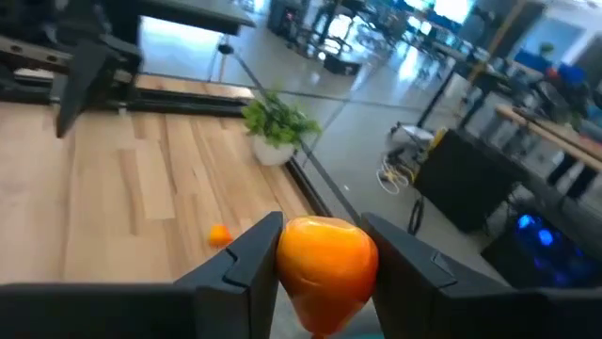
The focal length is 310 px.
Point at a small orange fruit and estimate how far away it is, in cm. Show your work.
Position in the image: (326, 252)
Endpoints: (279, 276), (375, 276)
Span in pixels = 375 − 279 = 96 px
Actual span ≈ 2.7 cm
Depth = focal length × actual span / span in pixels = 310 × 2.7 / 96 = 8.7 cm
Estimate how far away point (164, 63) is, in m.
2.847
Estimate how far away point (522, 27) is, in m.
2.333
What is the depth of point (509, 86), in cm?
266.1
